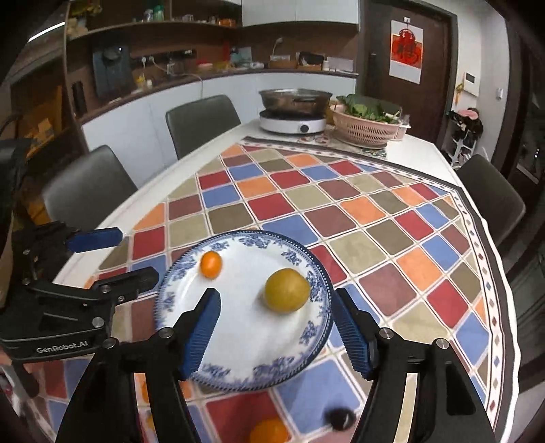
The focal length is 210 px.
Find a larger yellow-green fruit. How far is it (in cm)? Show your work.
Pixel: (286, 288)
Edges: (269, 308), (301, 276)
Apparent size = √((301 − 269)² + (308 − 276)²) = 45 px
Physical size ≈ 4.8 cm
Distance = focal length × physical size ÷ apparent size = 210 × 4.8 ÷ 45 = 22.4 cm
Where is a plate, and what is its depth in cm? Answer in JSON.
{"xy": [258, 348], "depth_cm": 19.8}
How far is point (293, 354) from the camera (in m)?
0.19
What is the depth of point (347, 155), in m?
0.54
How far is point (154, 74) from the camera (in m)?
0.95
